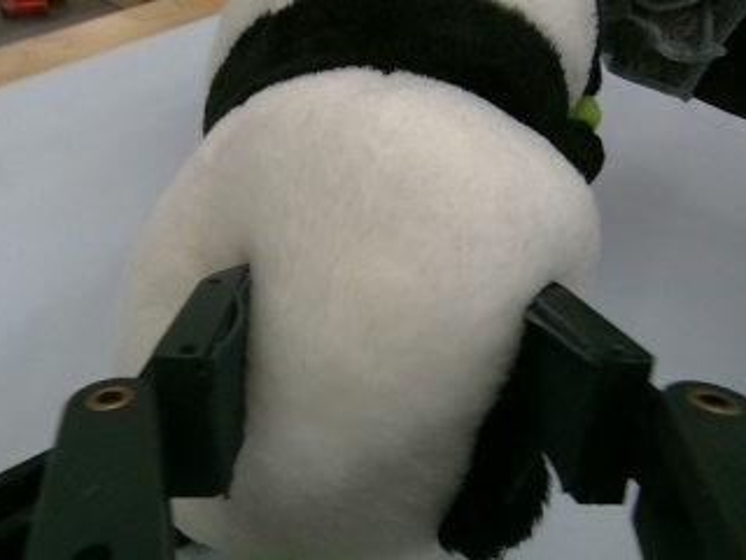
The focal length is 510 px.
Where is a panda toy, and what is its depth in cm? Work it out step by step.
Pixel: (392, 166)
Edges: (127, 280), (590, 280)
Apparent size = 590 − 127 = 463 px
Physical size ≈ 10.2 cm
Depth = focal length × physical size / apparent size = 510 × 10.2 / 463 = 11.2 cm
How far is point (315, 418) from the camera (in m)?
0.091
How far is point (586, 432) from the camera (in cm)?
7.1
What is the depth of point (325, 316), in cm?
8.9
